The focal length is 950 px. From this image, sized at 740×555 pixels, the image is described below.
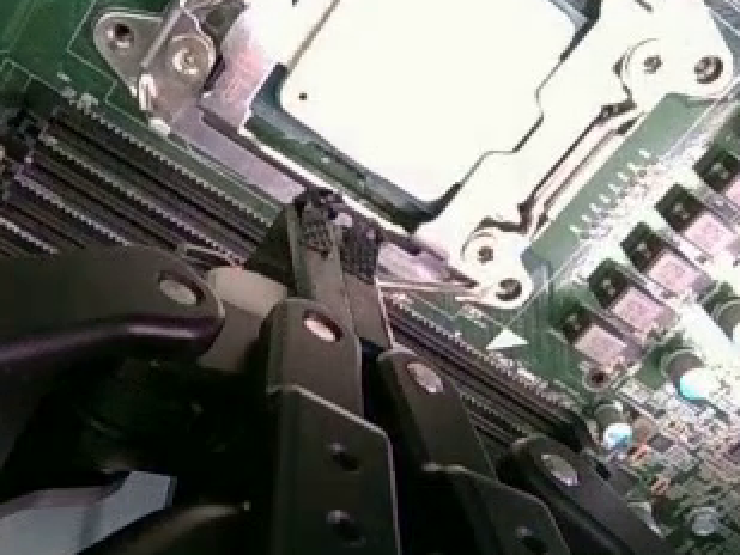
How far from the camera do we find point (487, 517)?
98mm

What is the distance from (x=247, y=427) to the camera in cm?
10.4

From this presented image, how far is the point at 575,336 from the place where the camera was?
0.675 feet

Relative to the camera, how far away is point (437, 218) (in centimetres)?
18.8

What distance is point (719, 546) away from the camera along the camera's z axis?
246 mm

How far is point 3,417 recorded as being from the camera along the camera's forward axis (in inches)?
3.59

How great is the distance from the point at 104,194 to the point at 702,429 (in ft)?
0.48

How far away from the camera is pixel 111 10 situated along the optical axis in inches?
6.67

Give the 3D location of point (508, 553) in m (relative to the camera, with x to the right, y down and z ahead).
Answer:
(0.013, 0.027, 0.093)

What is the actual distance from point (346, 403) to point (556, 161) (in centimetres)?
9.4

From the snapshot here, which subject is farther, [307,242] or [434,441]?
[307,242]

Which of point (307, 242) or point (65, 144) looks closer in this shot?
point (307, 242)

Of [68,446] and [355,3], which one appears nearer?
[68,446]

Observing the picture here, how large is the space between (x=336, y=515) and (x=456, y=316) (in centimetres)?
12.4

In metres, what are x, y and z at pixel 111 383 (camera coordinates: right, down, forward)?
(-0.029, 0.012, 0.105)

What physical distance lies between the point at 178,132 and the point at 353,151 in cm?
3.3

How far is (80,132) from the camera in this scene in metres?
0.17

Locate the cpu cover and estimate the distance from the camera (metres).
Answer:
(199, 41), 0.167 metres
